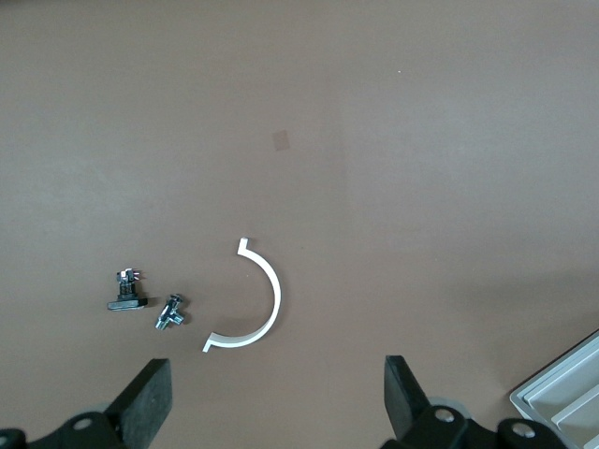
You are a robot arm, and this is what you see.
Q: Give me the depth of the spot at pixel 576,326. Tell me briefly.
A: Somewhere near 590 mm.
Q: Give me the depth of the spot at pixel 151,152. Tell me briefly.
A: Somewhere near 575 mm.
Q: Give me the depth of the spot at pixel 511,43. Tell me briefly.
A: Somewhere near 559 mm.
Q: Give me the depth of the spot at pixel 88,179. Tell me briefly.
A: Somewhere near 579 mm.
